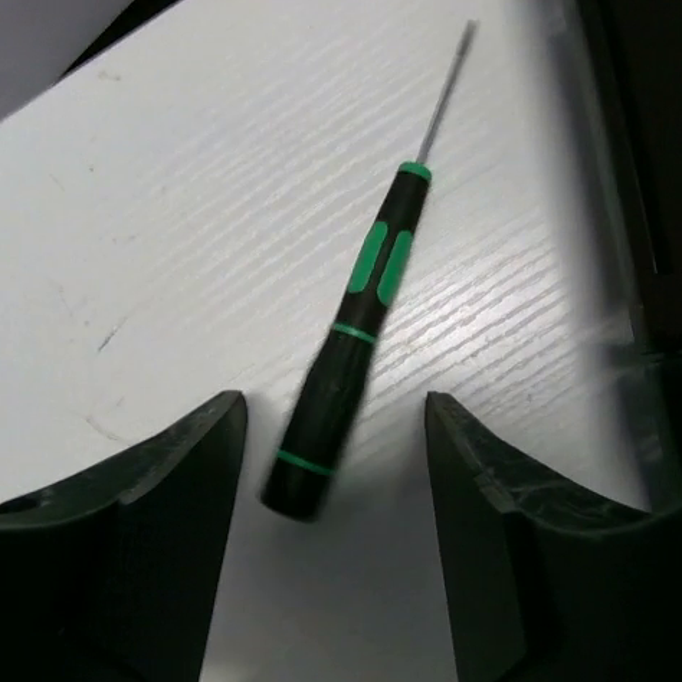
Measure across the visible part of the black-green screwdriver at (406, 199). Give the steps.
True span ≈ 14.8 cm
Opposite edges: (285, 514), (475, 23)
Apparent span = √((475 - 285)² + (514 - 23)²) = 526 px
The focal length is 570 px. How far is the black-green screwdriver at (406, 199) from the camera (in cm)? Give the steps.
Depth = focal length × true span / apparent span = 570 × 14.8 / 526 = 16.0 cm
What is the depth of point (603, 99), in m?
0.127
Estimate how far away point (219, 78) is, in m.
0.171
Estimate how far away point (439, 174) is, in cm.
15.9
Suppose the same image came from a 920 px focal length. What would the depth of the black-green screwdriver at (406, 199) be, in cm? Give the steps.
Depth = focal length × true span / apparent span = 920 × 14.8 / 526 = 25.9 cm
